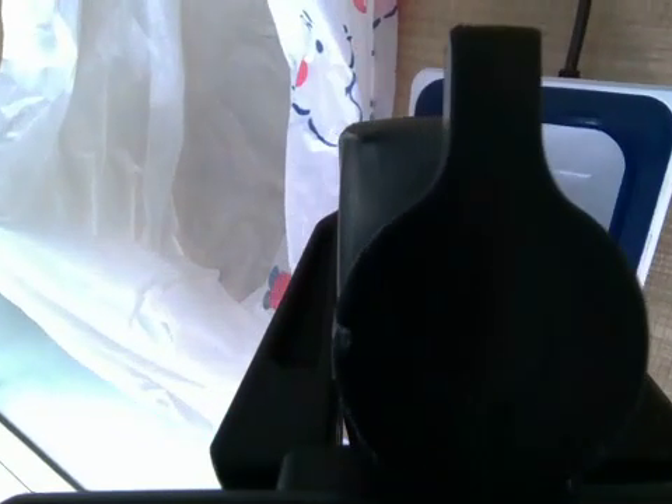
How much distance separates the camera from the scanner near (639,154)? 0.127 metres.
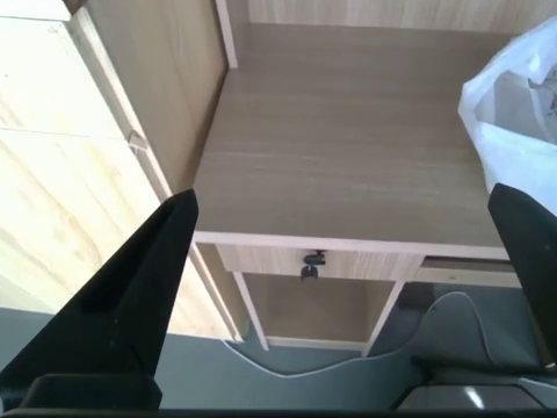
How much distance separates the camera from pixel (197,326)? 0.980 metres.
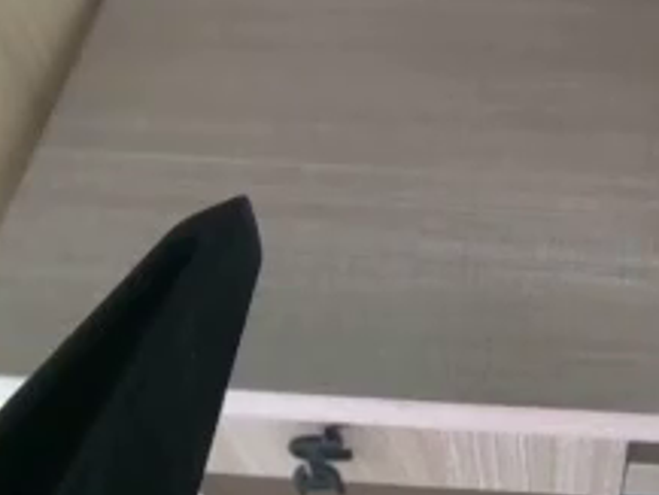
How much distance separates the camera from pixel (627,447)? 0.499 metres.
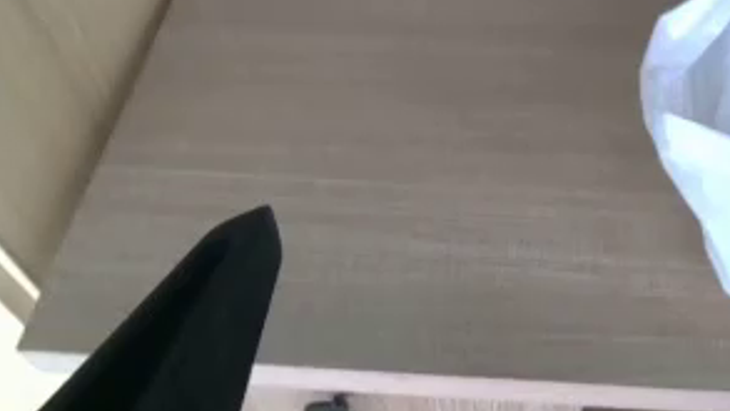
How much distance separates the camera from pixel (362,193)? 0.528 metres.
